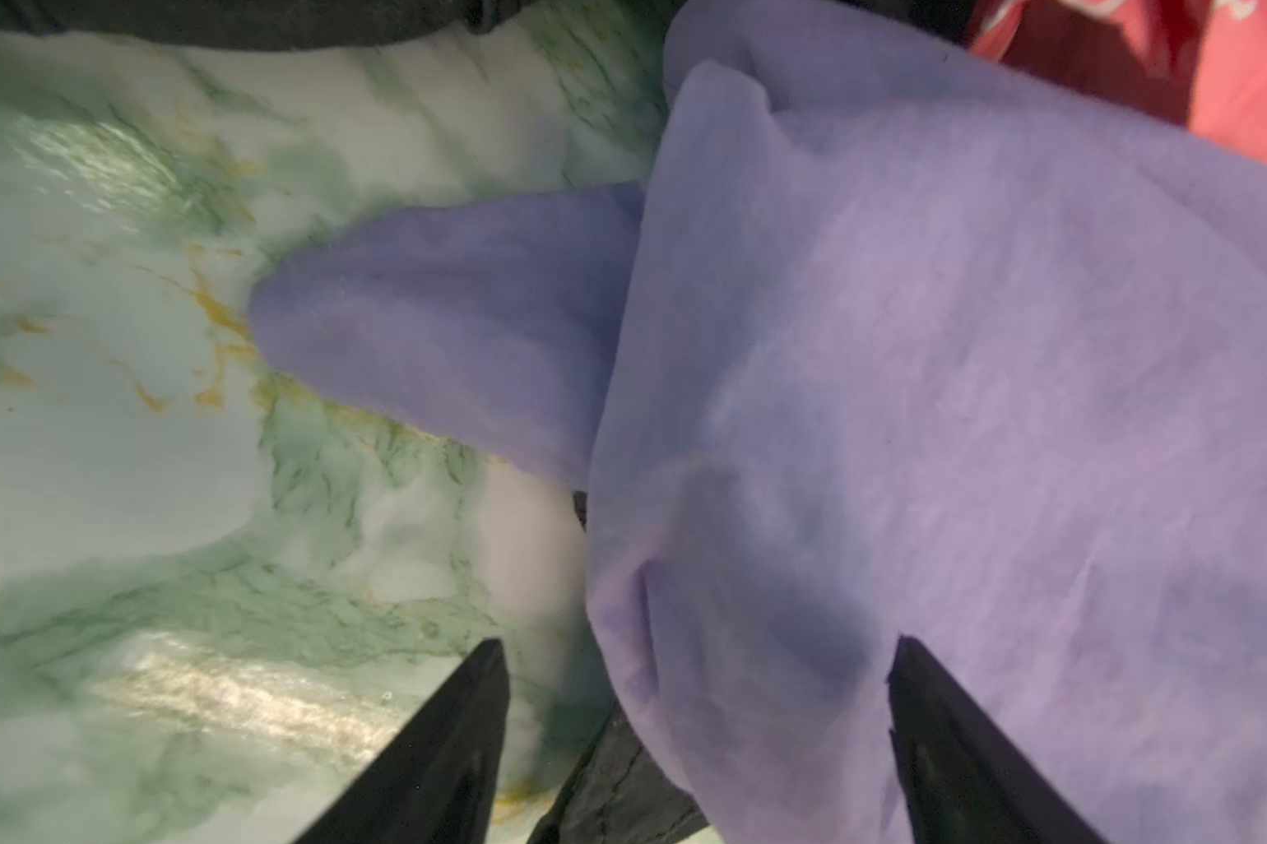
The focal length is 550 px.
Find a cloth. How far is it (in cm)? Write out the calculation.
Pixel: (1027, 401)
Opposite edges: (623, 708), (1215, 147)
Span in the image = sqrt((1215 - 623)**2 + (708 - 147)**2) = 816 px
True span ~ 14.7 cm
Distance from the camera = focal length * true span / span in the image = 550 * 14.7 / 816 = 9.9 cm
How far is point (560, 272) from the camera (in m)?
0.124
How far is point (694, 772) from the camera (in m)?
0.106
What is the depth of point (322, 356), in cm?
11.6
